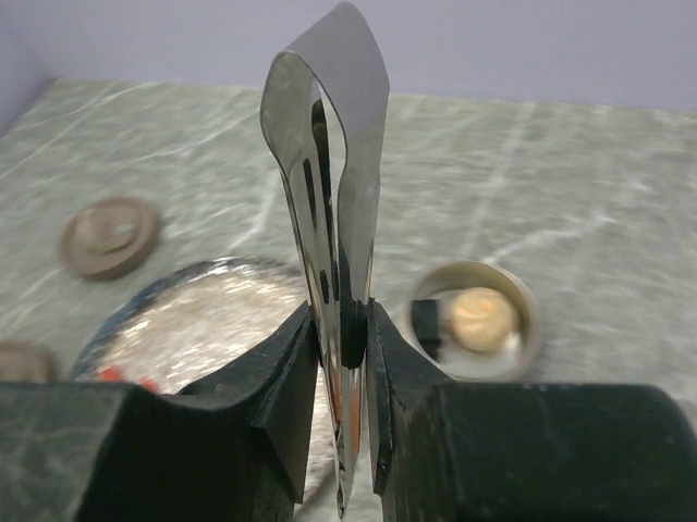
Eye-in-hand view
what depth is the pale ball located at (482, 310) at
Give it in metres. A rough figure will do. The pale ball located at (482, 310) sits about 0.37 m away.
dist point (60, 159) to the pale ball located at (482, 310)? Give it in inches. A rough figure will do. Somewhere around 24 in.
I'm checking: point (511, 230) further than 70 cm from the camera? no
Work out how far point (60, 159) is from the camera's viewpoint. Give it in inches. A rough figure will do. Looks like 24 in.
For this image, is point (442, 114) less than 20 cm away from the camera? no
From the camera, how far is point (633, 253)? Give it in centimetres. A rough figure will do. Point (633, 253) sits about 44 cm away.
